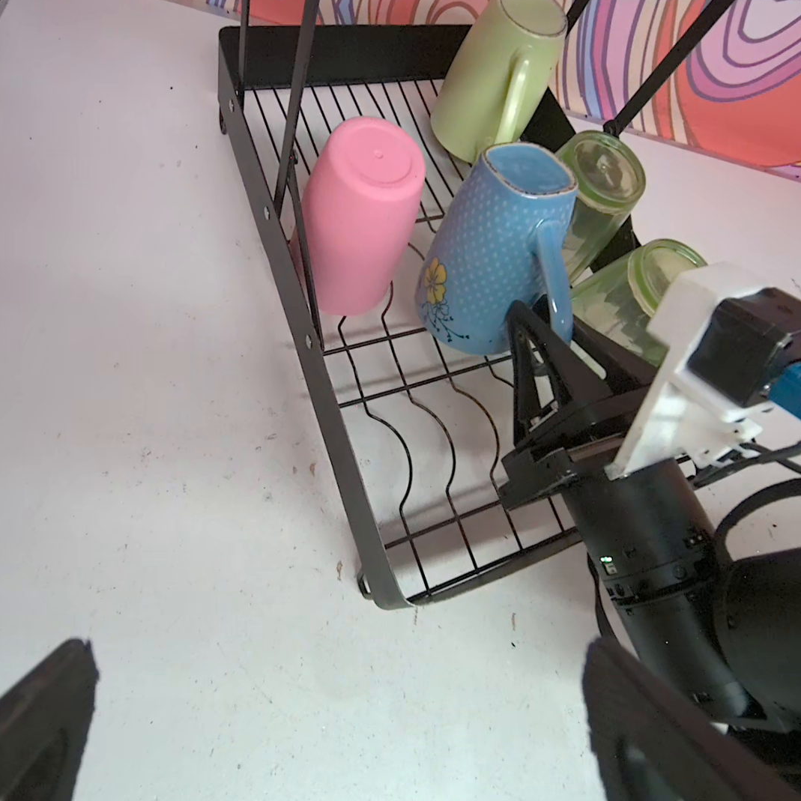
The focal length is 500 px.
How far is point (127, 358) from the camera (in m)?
0.344
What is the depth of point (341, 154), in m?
0.279
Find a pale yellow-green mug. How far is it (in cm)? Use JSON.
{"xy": [496, 82], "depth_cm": 38.9}
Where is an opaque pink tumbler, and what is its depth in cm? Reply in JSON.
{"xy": [366, 179], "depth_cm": 27.8}
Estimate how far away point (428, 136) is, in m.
0.458
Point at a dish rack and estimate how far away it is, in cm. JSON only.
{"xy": [411, 404], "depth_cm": 35.6}
